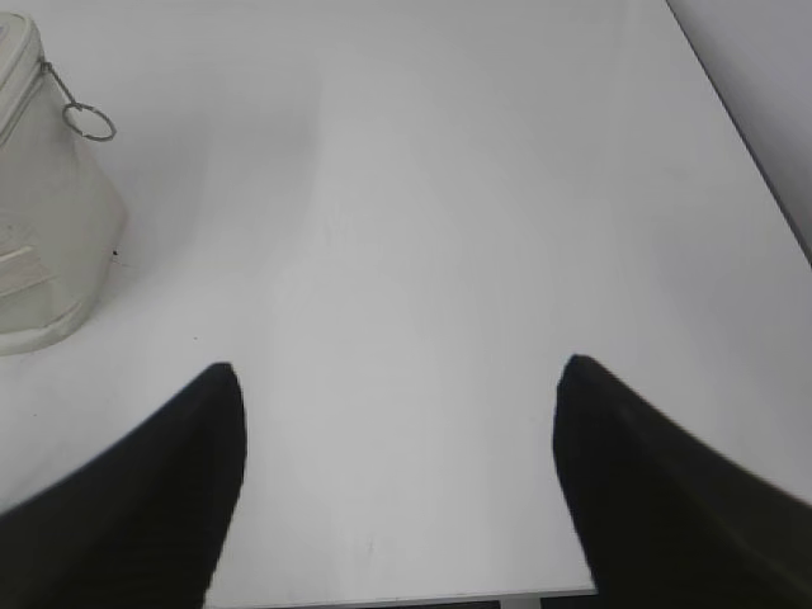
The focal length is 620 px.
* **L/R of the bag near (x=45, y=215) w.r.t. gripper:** left
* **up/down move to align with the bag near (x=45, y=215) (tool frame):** down: 3.0 cm
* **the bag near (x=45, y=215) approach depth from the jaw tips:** 21.4 cm
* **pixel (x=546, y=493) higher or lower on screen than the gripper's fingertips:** lower
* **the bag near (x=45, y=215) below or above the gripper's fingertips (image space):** above
